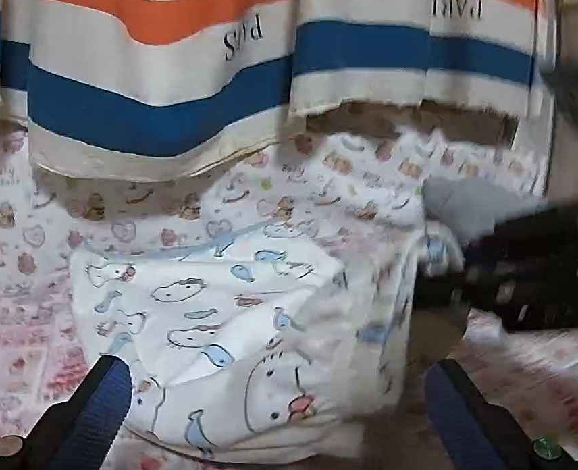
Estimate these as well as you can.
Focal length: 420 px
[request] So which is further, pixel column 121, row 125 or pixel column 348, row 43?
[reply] pixel column 348, row 43
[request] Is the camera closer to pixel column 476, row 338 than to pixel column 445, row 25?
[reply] yep
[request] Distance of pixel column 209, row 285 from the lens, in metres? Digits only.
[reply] 0.388
